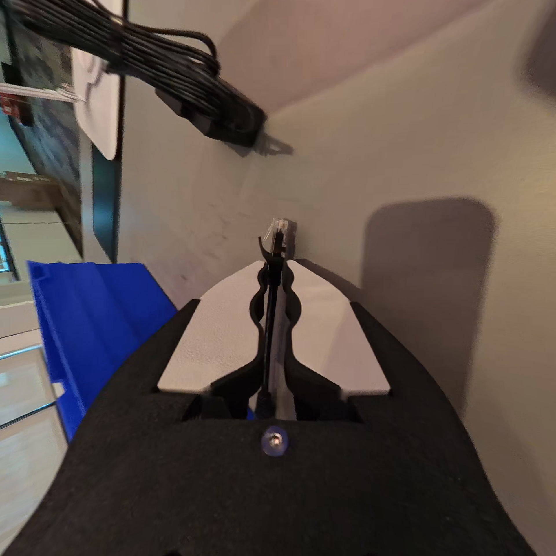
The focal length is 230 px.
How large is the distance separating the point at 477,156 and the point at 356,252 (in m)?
0.058

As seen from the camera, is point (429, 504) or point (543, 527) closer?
point (429, 504)

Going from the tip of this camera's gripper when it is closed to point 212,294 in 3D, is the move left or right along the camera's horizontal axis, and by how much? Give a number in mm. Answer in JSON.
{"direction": "left", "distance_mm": 27}

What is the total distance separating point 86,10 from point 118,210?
11.30 inches

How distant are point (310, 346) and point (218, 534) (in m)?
0.047

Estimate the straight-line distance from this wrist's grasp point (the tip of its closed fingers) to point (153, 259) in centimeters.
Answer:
20.7

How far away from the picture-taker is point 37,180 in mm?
3780

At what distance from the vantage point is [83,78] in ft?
0.997

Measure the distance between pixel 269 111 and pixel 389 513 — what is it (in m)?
0.176

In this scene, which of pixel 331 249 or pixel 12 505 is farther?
pixel 12 505

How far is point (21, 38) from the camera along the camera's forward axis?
12.323ft

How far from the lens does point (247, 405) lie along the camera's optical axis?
18.9 centimetres

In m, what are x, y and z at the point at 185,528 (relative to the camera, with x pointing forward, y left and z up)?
(0.038, 0.015, -0.041)

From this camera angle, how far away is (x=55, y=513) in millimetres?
43

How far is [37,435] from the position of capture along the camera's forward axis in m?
2.011

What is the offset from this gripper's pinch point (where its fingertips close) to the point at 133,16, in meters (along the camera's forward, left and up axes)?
(0.073, 0.134, 0.236)

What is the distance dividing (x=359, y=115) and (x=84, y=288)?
0.273m

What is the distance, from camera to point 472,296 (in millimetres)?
95

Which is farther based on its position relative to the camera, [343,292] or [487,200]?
[343,292]

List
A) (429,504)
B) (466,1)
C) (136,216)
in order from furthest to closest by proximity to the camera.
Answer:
(136,216) > (466,1) > (429,504)

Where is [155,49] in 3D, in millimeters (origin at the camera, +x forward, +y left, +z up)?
(98, 52, 96)

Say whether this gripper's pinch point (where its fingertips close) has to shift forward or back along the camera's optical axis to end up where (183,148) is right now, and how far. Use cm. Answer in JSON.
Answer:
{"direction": "forward", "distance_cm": 6.1}

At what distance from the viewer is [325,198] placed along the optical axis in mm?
129

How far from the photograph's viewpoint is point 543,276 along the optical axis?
0.268 ft

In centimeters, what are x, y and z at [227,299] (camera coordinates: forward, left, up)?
(9.6, 2.1, -0.9)

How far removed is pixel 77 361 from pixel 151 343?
150 millimetres

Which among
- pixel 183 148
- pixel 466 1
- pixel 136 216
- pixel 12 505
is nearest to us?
pixel 466 1
